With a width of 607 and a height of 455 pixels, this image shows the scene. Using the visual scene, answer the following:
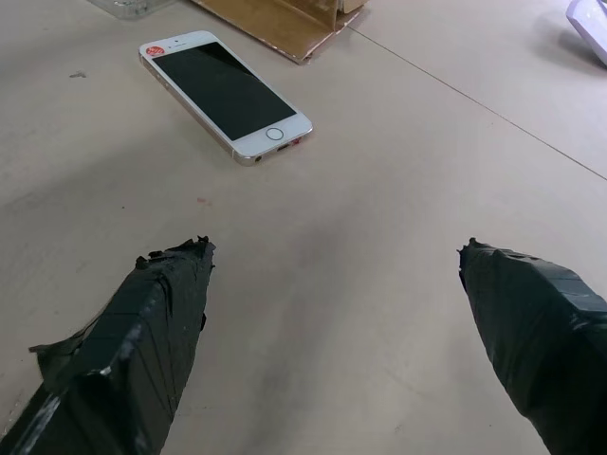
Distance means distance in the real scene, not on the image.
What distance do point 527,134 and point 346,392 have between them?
225 mm

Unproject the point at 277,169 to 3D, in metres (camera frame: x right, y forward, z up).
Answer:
(-0.012, 0.205, 0.031)

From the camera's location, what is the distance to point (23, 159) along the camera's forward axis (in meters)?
0.18

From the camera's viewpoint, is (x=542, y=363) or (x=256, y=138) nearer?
(x=542, y=363)

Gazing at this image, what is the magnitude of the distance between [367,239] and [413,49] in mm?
197

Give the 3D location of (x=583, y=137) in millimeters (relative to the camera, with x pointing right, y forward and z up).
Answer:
(206, 270, 64)

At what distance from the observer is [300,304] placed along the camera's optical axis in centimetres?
16.1

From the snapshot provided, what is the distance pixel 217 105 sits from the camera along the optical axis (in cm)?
21.9

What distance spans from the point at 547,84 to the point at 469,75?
0.07 m

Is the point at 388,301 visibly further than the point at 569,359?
Yes

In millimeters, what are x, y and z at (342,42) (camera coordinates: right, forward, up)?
(33, 289, 143)

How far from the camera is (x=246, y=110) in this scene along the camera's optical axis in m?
0.22

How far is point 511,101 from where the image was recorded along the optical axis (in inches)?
11.09

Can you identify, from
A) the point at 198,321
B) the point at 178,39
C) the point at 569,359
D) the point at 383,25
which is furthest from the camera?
the point at 383,25

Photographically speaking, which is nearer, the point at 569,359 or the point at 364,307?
the point at 569,359

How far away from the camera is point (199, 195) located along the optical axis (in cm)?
18.7

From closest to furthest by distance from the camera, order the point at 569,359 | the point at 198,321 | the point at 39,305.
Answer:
the point at 569,359, the point at 198,321, the point at 39,305

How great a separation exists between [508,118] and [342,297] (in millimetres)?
198

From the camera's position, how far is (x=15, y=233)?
0.16 metres

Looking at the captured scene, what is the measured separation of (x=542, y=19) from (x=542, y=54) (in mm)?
81

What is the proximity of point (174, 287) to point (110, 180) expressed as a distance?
13.2 cm

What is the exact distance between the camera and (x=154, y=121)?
209 millimetres

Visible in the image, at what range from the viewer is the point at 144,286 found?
0.224ft
